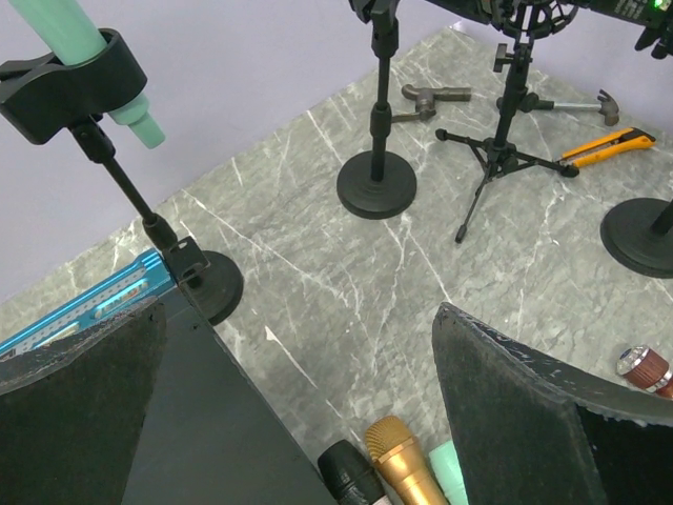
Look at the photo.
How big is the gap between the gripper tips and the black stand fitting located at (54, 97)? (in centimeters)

approx. 27.5 cm

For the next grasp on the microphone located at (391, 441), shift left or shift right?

right

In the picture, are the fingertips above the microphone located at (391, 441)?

yes

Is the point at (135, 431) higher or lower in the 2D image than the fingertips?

lower

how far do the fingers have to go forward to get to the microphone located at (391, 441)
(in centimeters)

approx. 5.0 cm

